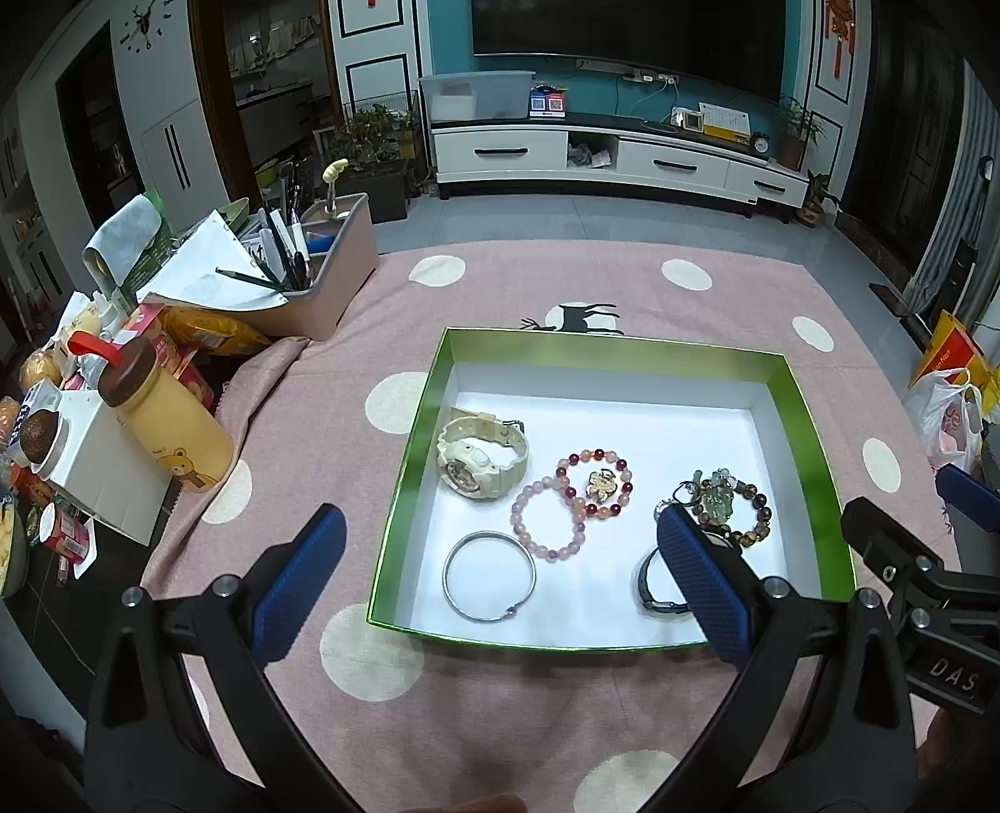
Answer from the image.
Q: How wide does the cream watch measure? [m]
A: 0.060 metres
